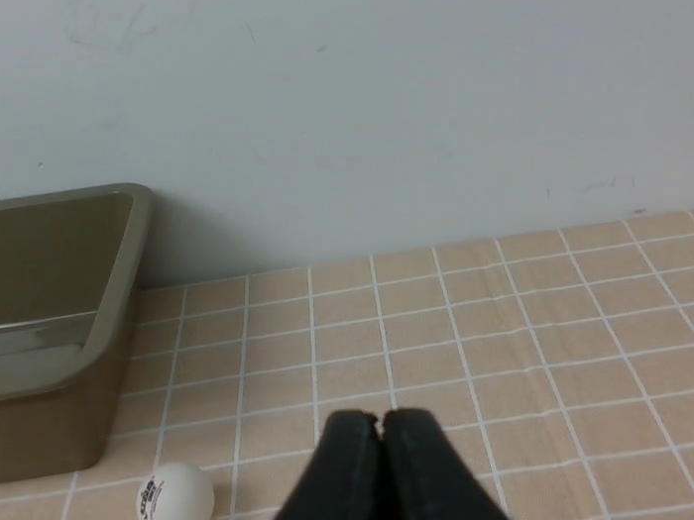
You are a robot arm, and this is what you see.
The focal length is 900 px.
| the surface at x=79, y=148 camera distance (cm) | 65.0 |
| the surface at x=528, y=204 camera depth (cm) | 67.9 |
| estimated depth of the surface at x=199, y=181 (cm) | 66.5 |
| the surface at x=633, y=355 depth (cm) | 54.7 |
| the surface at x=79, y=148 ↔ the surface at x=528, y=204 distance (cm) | 33.4 |
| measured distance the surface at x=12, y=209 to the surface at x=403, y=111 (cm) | 28.9 |
